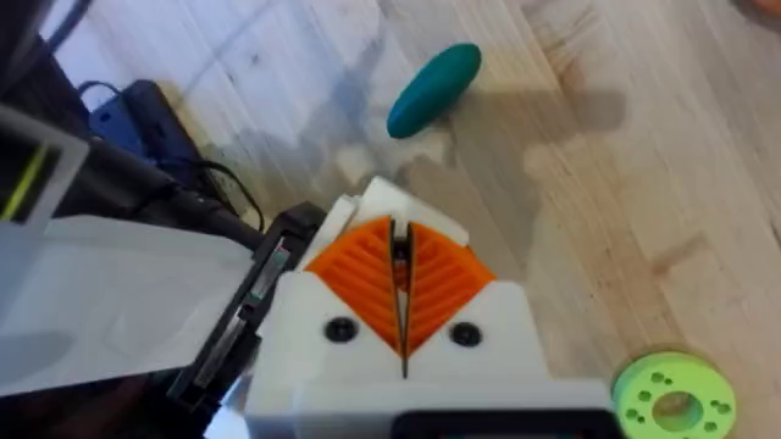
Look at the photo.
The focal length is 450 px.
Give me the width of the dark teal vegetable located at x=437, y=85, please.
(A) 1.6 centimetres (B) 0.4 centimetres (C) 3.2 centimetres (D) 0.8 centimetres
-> C
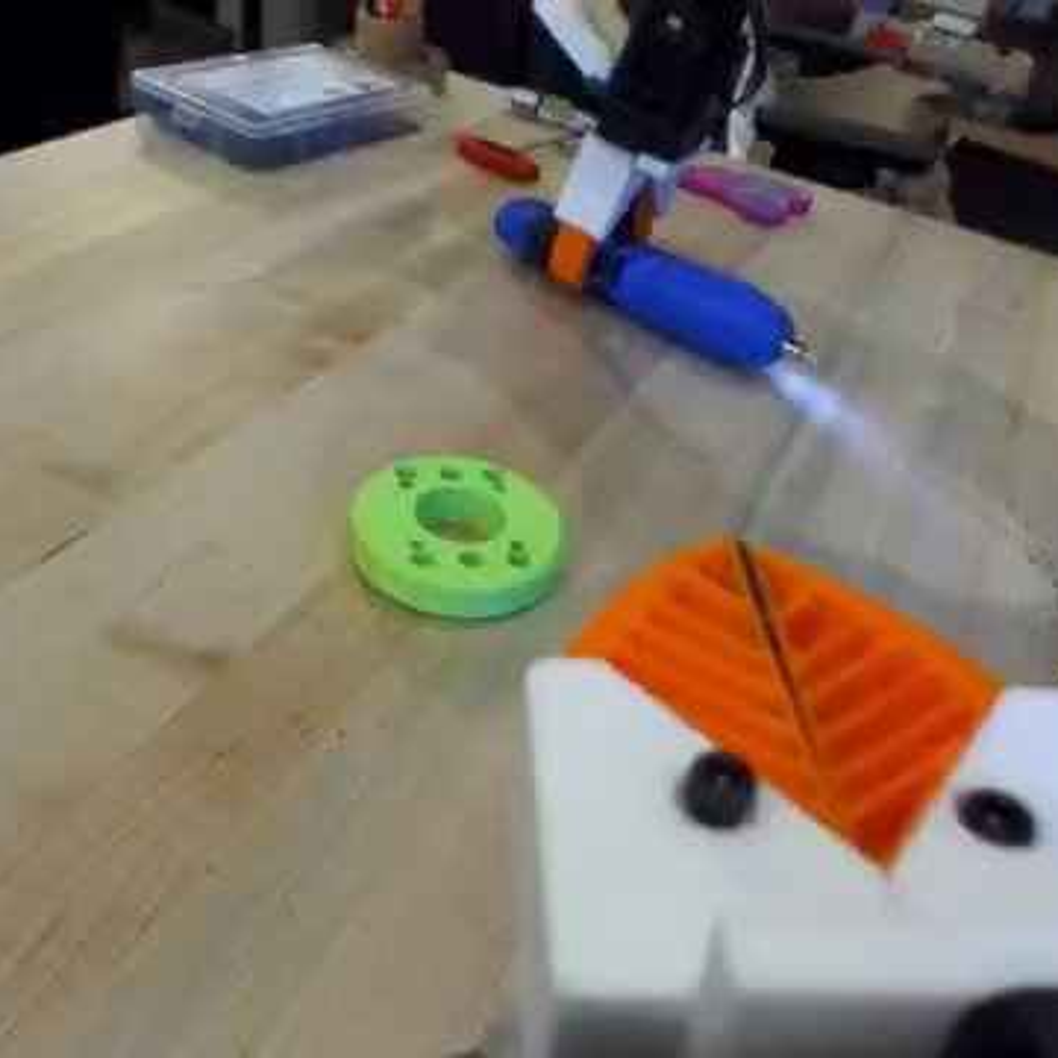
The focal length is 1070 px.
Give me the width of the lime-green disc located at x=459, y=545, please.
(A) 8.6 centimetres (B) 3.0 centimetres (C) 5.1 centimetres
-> A
